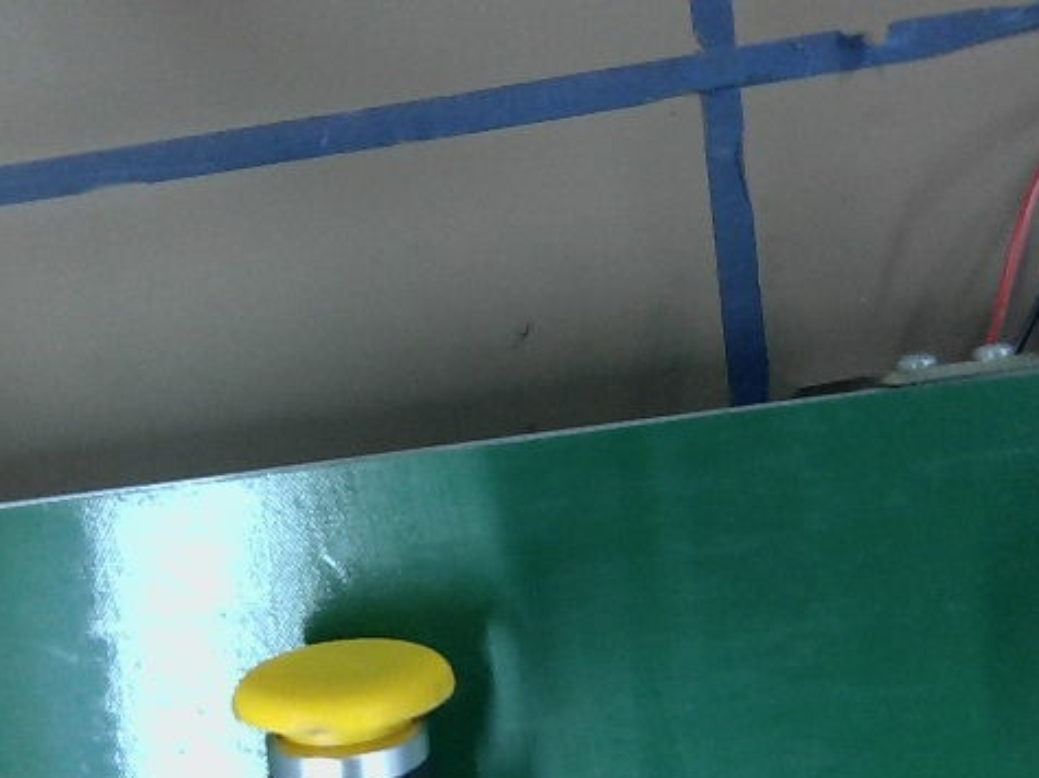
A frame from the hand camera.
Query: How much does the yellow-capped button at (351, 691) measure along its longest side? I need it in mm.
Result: It measures roughly 40 millimeters.
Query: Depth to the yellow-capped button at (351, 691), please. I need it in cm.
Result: The yellow-capped button at (351, 691) sits about 18.2 centimeters away.
